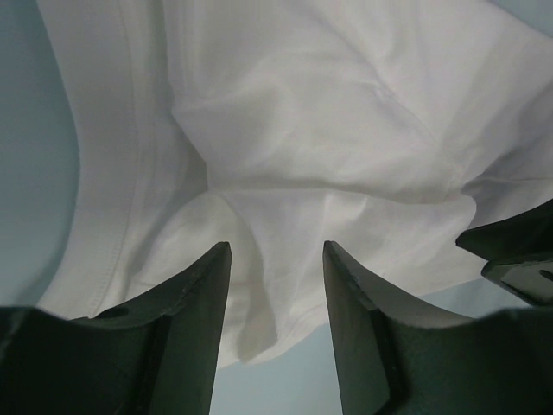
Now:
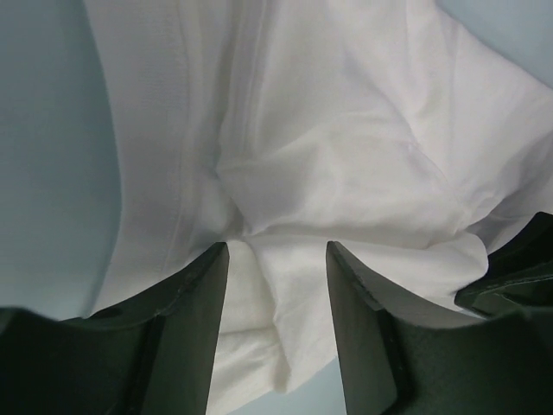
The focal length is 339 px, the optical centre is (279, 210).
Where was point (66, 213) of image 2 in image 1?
[24, 153]
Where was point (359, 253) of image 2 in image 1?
[335, 205]
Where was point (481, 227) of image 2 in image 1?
[482, 190]
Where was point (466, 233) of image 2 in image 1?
[460, 194]
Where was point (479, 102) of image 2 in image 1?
[456, 46]
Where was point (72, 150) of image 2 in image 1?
[20, 87]
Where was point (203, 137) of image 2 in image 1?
[152, 77]
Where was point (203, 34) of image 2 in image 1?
out of view
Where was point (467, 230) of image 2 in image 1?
[463, 191]
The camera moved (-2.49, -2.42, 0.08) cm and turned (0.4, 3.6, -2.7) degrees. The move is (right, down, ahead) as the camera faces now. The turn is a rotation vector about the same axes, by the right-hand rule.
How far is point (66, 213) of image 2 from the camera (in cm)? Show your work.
Match in image 1: (24, 153)
Lens distortion: small
With the camera's turn undone = (24, 153) rotated by (-0.4, -3.6, 2.7) degrees = (-8, 140)
Disparity in x = -8 − 66 = -74 px
Pixels from centre = -8 − 279 = -287 px
Depth = (focal length × move right − pixels from centre × move ahead) / disparity = (339 × (-2.49) − (-287) × 0.08) / (-74) = (-844.11 − (-22.96)) / (-74) = -821.15 / (-74) = 11.1 cm
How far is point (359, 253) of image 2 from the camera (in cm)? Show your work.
Match in image 1: (335, 205)
Lens distortion: small
With the camera's turn undone = (335, 205) rotated by (-0.4, -3.6, 2.7) degrees = (313, 210)
Disparity in x = 313 − 359 = -46 px
Pixels from centre = 313 − 279 = 34 px
Depth = (focal length × move right − pixels from centre × move ahead) / disparity = (339 × (-2.49) − 34 × 0.08) / (-46) = (-844.11 − 2.72) / (-46) = -846.83 / (-46) = 18.4 cm
